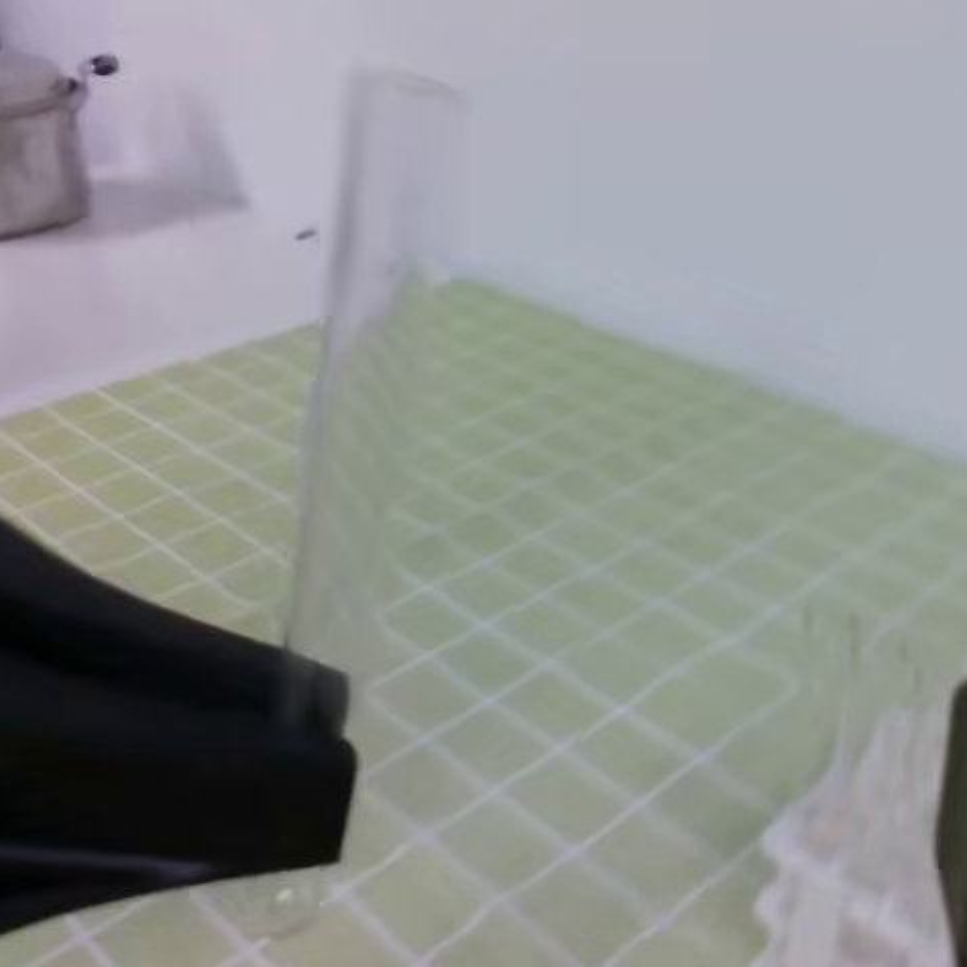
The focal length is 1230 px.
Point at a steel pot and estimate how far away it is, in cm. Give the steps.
Position in the image: (7, 172)
Endpoints: (23, 55), (23, 233)
Size in pixels = 233 - 55 = 178 px
Physical size: about 19.7 cm
Depth = focal length * physical size / size in pixels = 1230 * 19.7 / 178 = 136.1 cm
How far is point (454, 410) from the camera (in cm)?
86.5
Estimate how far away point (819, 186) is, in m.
0.819
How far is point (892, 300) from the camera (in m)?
0.808
